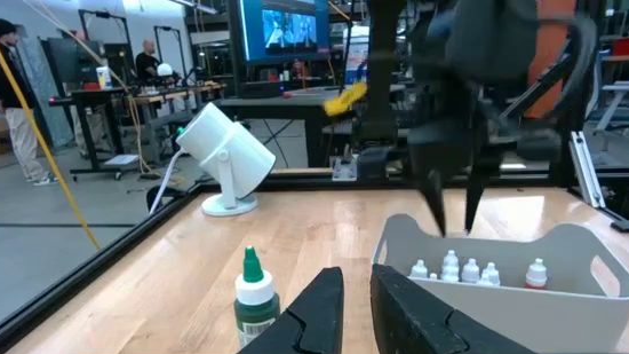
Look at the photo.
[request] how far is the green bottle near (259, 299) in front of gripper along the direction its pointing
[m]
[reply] 0.132m
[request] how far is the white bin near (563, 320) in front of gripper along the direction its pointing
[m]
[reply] 0.131m
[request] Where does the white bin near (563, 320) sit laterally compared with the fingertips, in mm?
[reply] right: 170mm
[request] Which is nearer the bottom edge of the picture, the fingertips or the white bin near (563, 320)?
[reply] the white bin near (563, 320)
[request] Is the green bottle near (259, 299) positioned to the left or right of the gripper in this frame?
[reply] left
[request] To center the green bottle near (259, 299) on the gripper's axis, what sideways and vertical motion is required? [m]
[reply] left: 0.054m, down: 0.096m
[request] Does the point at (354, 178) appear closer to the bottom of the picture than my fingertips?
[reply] no
